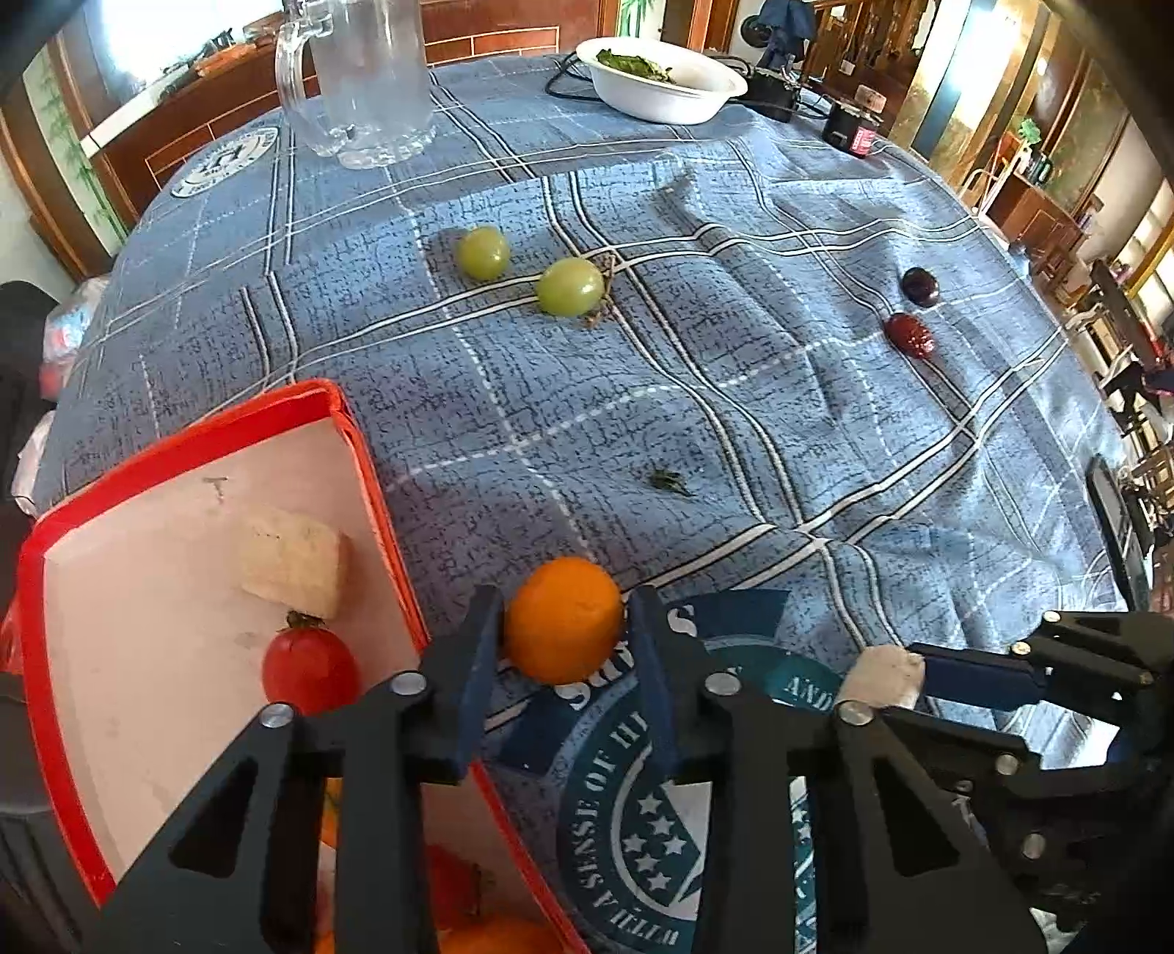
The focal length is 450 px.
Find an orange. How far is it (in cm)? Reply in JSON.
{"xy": [564, 617], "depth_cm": 10.7}
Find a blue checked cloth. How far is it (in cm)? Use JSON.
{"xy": [910, 501], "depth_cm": 15.9}
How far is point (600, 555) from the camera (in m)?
0.139
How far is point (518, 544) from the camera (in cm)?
14.1
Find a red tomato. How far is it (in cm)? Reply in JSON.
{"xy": [307, 671], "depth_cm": 10.0}
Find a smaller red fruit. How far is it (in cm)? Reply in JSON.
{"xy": [907, 332], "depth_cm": 18.8}
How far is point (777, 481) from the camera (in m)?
0.155
